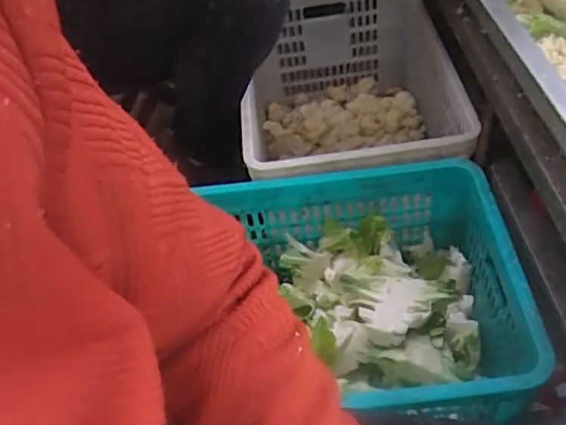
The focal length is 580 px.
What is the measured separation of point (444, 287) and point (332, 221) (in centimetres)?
19.2

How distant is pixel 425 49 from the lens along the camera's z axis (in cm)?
104.8

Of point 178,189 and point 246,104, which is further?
point 246,104

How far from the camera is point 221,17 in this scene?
809 millimetres

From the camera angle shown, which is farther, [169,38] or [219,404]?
[169,38]

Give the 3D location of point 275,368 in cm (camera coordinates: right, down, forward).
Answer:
(-0.4, 8.7, 32.1)

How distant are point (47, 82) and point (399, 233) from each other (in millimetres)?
763

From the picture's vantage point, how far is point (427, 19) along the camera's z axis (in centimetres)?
110.1

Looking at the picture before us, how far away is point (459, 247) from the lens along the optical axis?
2.722ft

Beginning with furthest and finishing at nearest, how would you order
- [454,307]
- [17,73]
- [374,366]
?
1. [454,307]
2. [374,366]
3. [17,73]

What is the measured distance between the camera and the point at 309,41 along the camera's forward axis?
4.061ft

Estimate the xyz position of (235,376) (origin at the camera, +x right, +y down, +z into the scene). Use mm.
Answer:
(-26, 90, 318)

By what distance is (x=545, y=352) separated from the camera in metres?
0.575

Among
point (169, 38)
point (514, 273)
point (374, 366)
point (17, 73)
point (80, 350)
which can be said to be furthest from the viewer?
point (169, 38)

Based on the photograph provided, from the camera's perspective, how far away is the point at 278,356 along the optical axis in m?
0.325

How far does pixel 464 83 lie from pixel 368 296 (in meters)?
0.380

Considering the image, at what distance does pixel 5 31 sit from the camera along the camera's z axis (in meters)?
0.161

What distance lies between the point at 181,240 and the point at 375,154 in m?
0.592

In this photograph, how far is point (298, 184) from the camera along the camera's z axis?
0.824 meters

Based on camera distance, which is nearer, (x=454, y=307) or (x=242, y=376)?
(x=242, y=376)

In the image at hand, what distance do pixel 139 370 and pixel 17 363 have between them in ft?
0.143

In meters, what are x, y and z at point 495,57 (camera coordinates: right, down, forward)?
(0.261, -0.190, 0.712)

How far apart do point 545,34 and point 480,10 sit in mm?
90
